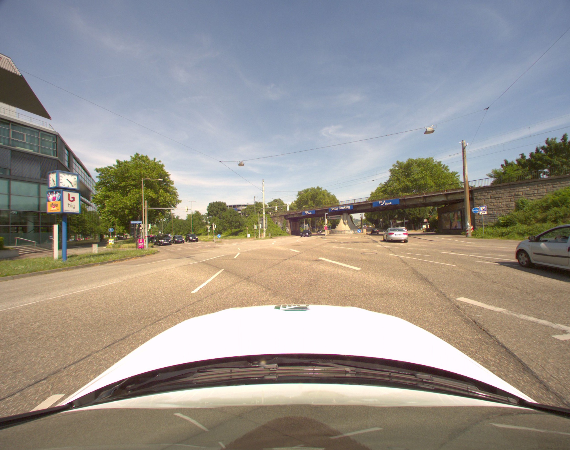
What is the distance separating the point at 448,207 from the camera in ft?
115

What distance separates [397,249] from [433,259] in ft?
13.2

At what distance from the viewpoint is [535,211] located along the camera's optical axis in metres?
21.5

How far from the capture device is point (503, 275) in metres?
5.79

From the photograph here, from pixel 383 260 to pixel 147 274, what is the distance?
29.0 ft

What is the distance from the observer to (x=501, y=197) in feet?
86.3

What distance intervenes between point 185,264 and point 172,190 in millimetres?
36000

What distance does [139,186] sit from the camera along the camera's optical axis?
1483 inches

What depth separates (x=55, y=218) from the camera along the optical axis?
30.7 metres

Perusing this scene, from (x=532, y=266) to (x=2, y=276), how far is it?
19.3 meters

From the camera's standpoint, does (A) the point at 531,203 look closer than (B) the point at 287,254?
No

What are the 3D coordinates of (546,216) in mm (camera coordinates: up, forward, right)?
(647, 19746, 23827)

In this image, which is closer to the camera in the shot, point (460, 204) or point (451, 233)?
point (460, 204)

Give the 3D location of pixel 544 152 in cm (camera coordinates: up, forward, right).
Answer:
(1254, 3803, 4557)

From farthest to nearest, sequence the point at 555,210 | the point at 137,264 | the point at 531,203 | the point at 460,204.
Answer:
the point at 460,204 > the point at 531,203 > the point at 555,210 > the point at 137,264

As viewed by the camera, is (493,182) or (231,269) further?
(493,182)

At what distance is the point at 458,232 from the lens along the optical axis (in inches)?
1261

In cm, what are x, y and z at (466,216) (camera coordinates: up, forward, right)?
(90, 2558, 2130)

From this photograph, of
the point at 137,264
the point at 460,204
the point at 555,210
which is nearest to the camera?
the point at 137,264

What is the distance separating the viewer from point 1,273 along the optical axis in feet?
29.3

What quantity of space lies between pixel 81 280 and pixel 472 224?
38.5 metres

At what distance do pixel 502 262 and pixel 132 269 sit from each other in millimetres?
14647

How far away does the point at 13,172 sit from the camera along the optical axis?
27.1 meters
